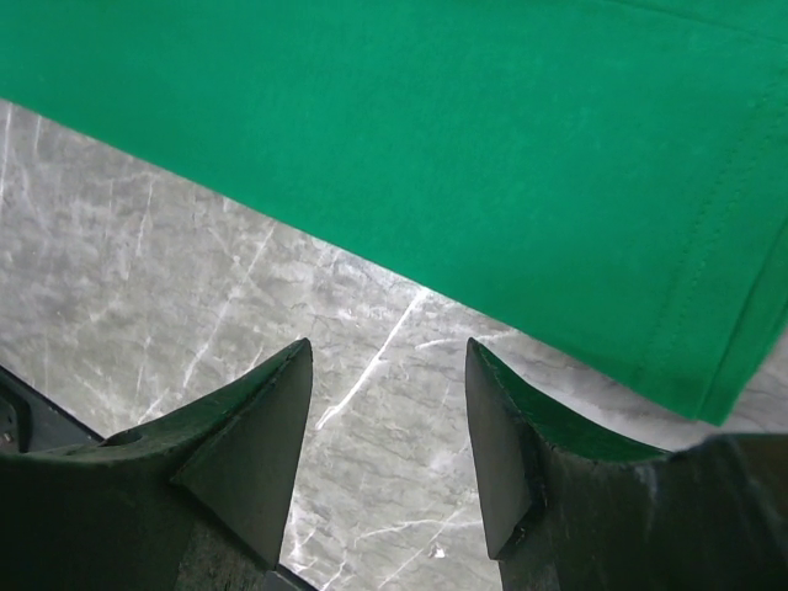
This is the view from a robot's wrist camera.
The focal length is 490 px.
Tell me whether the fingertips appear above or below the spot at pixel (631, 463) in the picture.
In the picture, the fingertips are above the spot at pixel (631, 463).
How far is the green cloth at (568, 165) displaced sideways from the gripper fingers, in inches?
Roughly 2.3 inches to the right.
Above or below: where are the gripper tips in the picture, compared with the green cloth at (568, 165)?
The gripper tips appear below the green cloth at (568, 165) in the picture.
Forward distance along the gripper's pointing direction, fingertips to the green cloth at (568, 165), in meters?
0.055 meters more.
